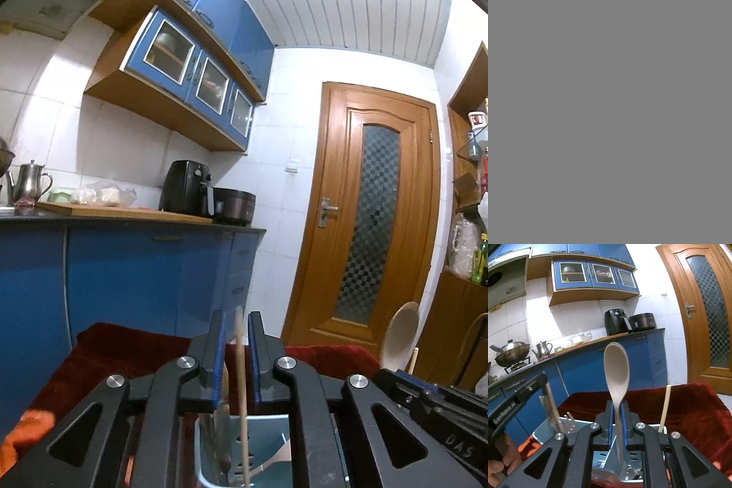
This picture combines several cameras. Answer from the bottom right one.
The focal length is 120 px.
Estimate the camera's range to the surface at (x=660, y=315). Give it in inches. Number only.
48.6

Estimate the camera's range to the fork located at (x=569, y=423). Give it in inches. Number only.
6.3

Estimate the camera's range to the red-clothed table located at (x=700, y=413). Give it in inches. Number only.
7.7

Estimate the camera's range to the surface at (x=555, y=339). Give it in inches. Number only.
41.5

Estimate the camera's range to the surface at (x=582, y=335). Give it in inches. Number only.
37.5

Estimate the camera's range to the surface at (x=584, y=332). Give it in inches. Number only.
48.6

